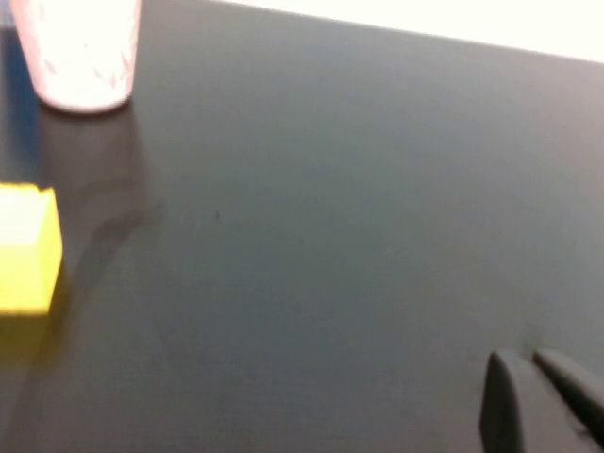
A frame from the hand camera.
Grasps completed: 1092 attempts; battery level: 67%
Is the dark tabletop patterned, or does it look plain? The tabletop looks plain and dark grey, with only a few tiny specks.
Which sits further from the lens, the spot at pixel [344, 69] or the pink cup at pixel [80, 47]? The spot at pixel [344, 69].
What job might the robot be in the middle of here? Unclear, perhaps moving objects on a table
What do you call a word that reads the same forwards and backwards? A palindrome
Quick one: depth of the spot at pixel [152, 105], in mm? 378 mm.
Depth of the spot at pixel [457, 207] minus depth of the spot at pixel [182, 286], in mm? 87 mm.
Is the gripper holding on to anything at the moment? No, nothing visible
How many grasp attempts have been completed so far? 1092 grasp attempts have been completed.
